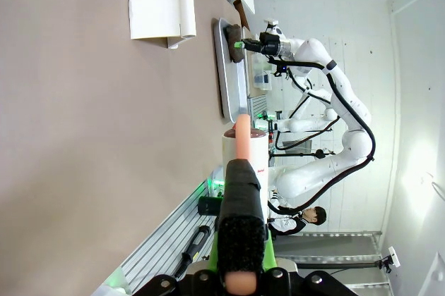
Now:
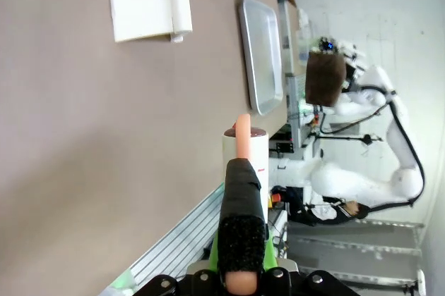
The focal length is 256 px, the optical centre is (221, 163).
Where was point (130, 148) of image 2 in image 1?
[138, 135]
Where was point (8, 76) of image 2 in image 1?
[50, 46]
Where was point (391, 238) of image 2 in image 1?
[351, 247]
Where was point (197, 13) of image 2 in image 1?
hidden
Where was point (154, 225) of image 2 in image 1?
[154, 211]
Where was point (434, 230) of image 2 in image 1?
[392, 235]
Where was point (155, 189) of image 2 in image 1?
[155, 177]
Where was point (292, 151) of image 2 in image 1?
hidden
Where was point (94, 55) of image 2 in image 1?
[115, 47]
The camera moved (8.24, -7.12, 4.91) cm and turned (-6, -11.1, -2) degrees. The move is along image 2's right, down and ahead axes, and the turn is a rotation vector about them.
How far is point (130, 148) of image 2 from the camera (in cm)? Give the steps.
Match in image 1: (138, 135)
Lens distortion: small
With the camera's turn undone = (138, 135) rotated by (6, 11.1, 2) degrees = (191, 107)
Parallax in x = 191 − 130 = 61 px
Pixels from centre = 191 − 221 = -30 px
Depth = (focal length × move right − pixels from centre × move ahead) / parallax = (256 × 8.24 − (-30) × 4.91) / 61 = (2109.44 − (-147.3)) / 61 = 2256.74 / 61 = 37.0 cm
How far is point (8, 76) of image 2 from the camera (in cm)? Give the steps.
Match in image 1: (50, 46)
Lens distortion: too large to triangulate
Depth by eye ≈ 19.4 cm
